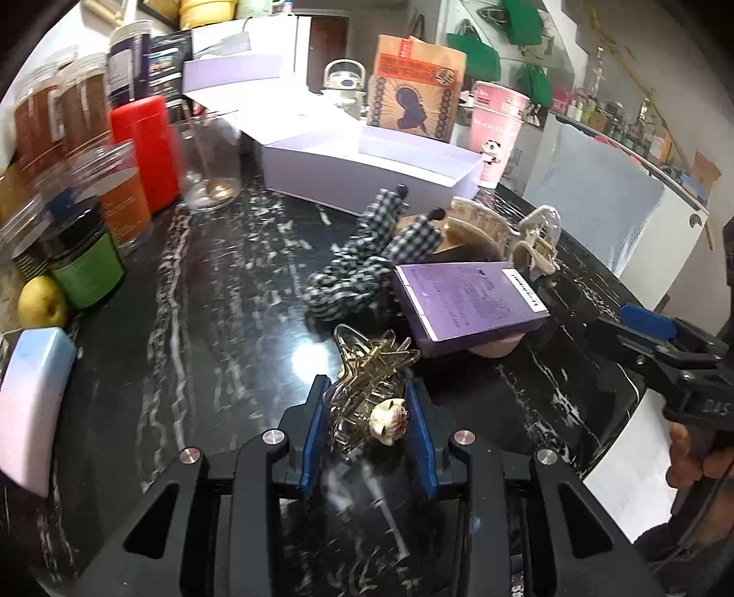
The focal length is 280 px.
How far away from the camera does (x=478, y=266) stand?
6.42 inches

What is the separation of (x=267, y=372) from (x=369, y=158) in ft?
1.336

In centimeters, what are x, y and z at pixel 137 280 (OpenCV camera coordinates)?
(-19.9, -2.7, 18.5)

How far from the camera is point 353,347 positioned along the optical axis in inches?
5.00

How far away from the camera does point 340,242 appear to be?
9.45 inches

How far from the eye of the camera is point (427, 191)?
224mm

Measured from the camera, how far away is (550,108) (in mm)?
1141

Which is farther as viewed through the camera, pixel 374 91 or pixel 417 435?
pixel 374 91

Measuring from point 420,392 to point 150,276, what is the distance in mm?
233

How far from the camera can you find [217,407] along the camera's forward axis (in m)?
0.127

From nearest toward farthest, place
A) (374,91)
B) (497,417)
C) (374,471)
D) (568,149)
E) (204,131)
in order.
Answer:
(374,471) < (497,417) < (204,131) < (374,91) < (568,149)

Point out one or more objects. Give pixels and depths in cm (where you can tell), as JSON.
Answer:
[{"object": "red canister", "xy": [147, 152], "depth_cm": 21.0}, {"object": "checked scrunchie", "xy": [363, 267], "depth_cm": 16.5}, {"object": "black marble table", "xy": [220, 294], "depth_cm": 18.4}, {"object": "gold wire hair clip", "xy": [374, 356]}, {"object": "green-labelled jar", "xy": [87, 262]}, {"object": "apple", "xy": [41, 301]}]

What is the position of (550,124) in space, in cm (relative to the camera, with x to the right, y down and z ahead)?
(115.4, -116.5, 118.4)

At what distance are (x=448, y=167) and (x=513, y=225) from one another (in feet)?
0.493

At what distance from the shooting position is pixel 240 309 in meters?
0.176

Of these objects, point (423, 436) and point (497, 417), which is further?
point (497, 417)

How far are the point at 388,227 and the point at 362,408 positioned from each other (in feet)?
0.376

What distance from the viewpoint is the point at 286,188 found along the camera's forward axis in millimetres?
300
